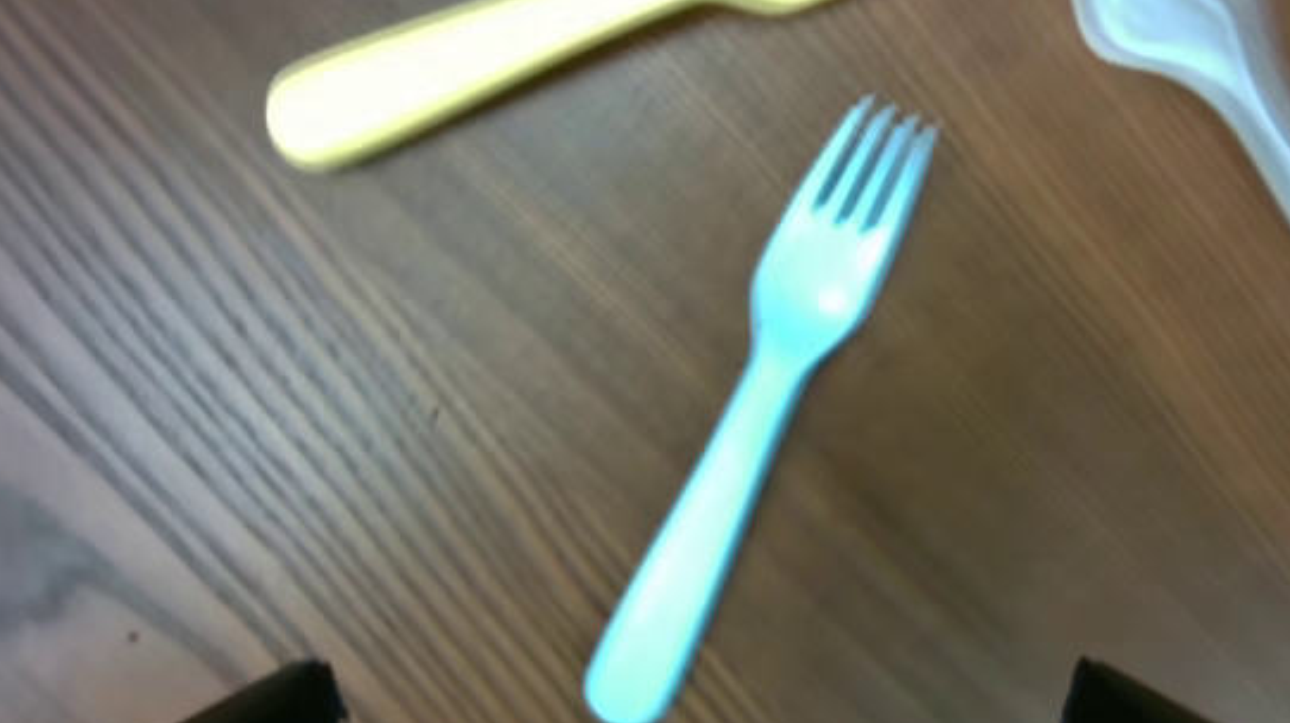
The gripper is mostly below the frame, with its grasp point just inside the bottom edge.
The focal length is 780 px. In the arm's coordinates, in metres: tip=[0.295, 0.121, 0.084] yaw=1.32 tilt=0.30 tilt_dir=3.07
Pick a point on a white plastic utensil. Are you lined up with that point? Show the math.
White plastic utensil: pixel (1193, 39)
Spot straight below the gripper: (723, 503)
Error right in the picture ≈ 0.100 m
Error up in the picture ≈ 0.105 m
Picture right, in the arm's axes = (cos(yaw), sin(yaw)) = (cos(1.32), sin(1.32)) = (0.248, 0.969)
Picture up, in the arm's axes = (-sin(yaw), cos(yaw)) = (-0.969, 0.248)
Move = error right × picture right + error up × picture up = 0.100 × (0.248, 0.969) + 0.105 × (-0.969, 0.248) = (-0.077, 0.123) m
Goal = tip + move = (0.295, 0.121) + (-0.077, 0.123) = (0.218, 0.244) m
Length of the move = √((-0.077)² + 0.123²) = 0.145 m
Lined up (within 0.02 m)? 0.145 ≥ 0.02, so no
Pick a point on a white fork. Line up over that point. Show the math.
White fork: pixel (834, 243)
Spot straight below the gripper: (723, 503)
Error right in the picture ≈ 0.025 m
Error up in the picture ≈ 0.061 m
Picture right, in the arm's axes = (cos(yaw), sin(yaw)) = (cos(1.32), sin(1.32)) = (0.248, 0.969)
Picture up, in the arm's axes = (-sin(yaw), cos(yaw)) = (-0.969, 0.248)
Move = error right × picture right + error up × picture up = 0.025 × (0.248, 0.969) + 0.061 × (-0.969, 0.248) = (-0.053, 0.039) m
Goal = tip + move = (0.295, 0.121) + (-0.053, 0.039) = (0.242, 0.160) m
Length of the move = √((-0.053)² + 0.039²) = 0.066 m
Lined up before moving (within 0.02 m)? 0.066 ≥ 0.02, so no
